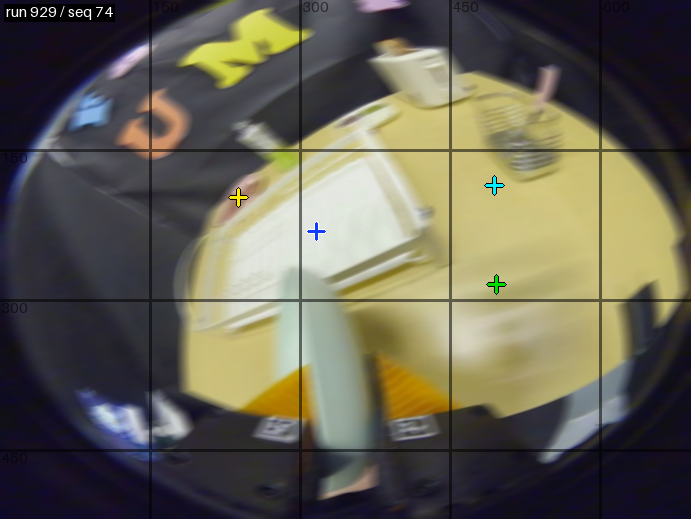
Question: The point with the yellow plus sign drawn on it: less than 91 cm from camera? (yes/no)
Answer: yes

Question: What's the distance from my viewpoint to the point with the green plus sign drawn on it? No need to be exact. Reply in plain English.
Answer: In camera coordinates, the point with the green plus sign drawn on it has a depth of 19 cm.

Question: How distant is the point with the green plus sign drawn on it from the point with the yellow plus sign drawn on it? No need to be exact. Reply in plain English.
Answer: The point with the yellow plus sign drawn on it and the point with the green plus sign drawn on it sit about 75 cm from each other.

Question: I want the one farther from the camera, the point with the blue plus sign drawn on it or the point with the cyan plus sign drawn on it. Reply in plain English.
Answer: Of the two, the point with the blue plus sign drawn on it and the point with the cyan plus sign drawn on it, the farther is the point with the blue plus sign drawn on it.

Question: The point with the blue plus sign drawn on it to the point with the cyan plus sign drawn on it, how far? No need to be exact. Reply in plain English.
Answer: The distance separating the point with the blue plus sign drawn on it and the point with the cyan plus sign drawn on it is roughly 28 cm.

